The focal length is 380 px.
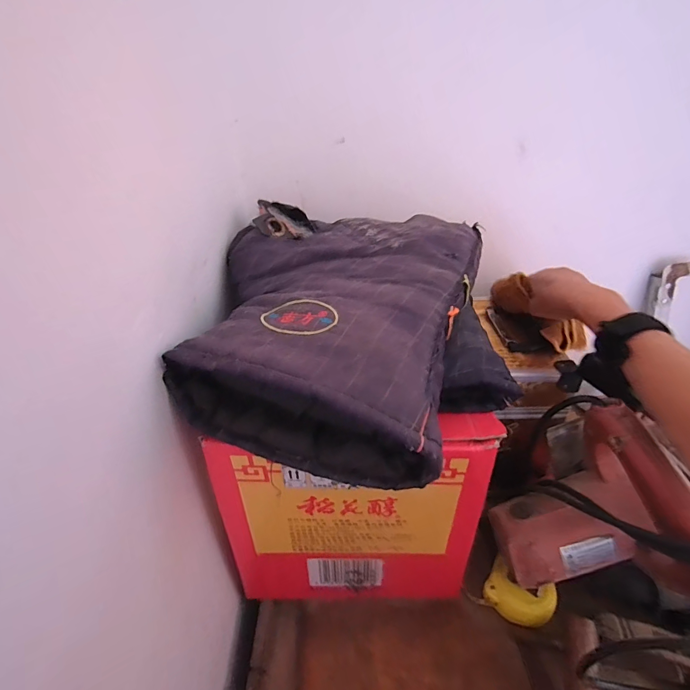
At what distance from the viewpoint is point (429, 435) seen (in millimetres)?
236

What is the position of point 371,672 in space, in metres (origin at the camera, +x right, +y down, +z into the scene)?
(0.027, 0.327, 0.378)

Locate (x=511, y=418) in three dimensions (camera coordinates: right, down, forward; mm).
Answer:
(198, 87, 450)

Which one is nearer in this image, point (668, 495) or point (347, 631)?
point (668, 495)

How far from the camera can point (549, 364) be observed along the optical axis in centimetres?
43.6

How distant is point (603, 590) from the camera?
423 millimetres

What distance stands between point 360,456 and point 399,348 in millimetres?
80

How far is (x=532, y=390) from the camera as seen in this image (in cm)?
44.0

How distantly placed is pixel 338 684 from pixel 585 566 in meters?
0.268

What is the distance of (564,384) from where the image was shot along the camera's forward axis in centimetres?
42.7

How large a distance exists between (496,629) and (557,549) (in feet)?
0.406

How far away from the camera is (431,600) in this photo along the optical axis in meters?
0.426

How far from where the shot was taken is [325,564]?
402 millimetres

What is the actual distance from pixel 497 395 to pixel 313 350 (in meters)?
0.164

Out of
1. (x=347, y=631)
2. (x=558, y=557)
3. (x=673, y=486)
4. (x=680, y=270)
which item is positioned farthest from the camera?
(x=680, y=270)

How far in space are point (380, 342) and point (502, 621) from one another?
36.1 cm

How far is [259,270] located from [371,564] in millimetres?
332

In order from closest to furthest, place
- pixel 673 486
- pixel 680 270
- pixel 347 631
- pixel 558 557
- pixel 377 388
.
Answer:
pixel 377 388, pixel 673 486, pixel 558 557, pixel 347 631, pixel 680 270

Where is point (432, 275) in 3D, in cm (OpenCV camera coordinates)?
(7.9, -6.3, 34.1)

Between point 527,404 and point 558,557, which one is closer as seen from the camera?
point 558,557

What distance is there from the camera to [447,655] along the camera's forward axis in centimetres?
38.7

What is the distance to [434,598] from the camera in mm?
427
